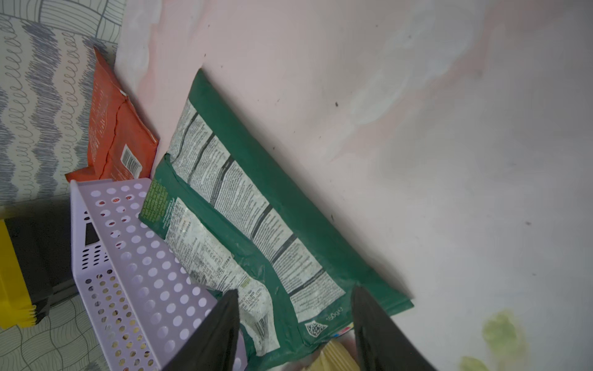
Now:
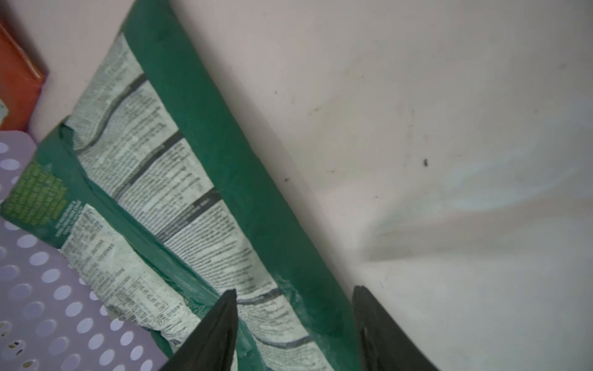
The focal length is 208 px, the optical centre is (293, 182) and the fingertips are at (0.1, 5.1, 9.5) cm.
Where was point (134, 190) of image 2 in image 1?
[196, 172]
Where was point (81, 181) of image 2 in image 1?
[174, 179]
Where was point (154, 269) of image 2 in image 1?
[212, 233]
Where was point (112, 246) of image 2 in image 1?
[190, 223]
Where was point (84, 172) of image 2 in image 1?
[174, 172]
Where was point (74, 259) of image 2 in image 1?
[172, 241]
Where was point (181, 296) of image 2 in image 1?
[229, 251]
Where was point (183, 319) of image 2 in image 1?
[232, 270]
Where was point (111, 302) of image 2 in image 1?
[191, 268]
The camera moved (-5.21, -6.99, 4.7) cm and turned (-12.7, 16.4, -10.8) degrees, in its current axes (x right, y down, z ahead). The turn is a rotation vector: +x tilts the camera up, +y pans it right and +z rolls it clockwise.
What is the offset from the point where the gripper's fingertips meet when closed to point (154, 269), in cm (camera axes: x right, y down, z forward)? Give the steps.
Same point in image 1: (212, 233)
Lens distortion: small
Corrected for the turn = (212, 233) rotated by (12.7, -16.4, 10.8) degrees = (130, 166)
Shift in y = 166 - 269 = -103 px
Pixels from centre = 166 - 182 = -16 px
Depth = (focal length × move down - pixels from centre × move ahead) / shift = (208 × (-6.99) - (-16) × 4.7) / (-103) = (-1453.92 - (-75.2)) / (-103) = -1378.72 / (-103) = 13.4 cm
Right of the camera ≈ -9.0 cm
Down from the camera ≈ 5.2 cm
Offset = (right, down, depth) - fingertips = (-9.0, 5.2, 13.4) - (0.1, 5.1, 9.5) = (-9.1, 0.1, 3.9) cm
Between the fingers? no
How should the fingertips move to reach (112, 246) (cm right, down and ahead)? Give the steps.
Same point in image 1: (190, 223)
Lens distortion: small
Corrected for the turn = (190, 223) rotated by (12.7, -16.4, 10.8) degrees = (100, 150)
Shift in y = 150 - 246 = -96 px
Pixels from centre = 150 - 182 = -32 px
Depth = (focal length × move down - pixels from centre × move ahead) / shift = (208 × (-6.99) - (-32) × 4.7) / (-96) = (-1453.92 - (-150.4)) / (-96) = -1303.52 / (-96) = 13.6 cm
Right of the camera ≈ -11.9 cm
Down from the camera ≈ 3.9 cm
Offset = (right, down, depth) - fingertips = (-11.9, 3.9, 13.6) - (0.1, 5.1, 9.5) = (-12.0, -1.2, 4.1) cm
Between the fingers? no
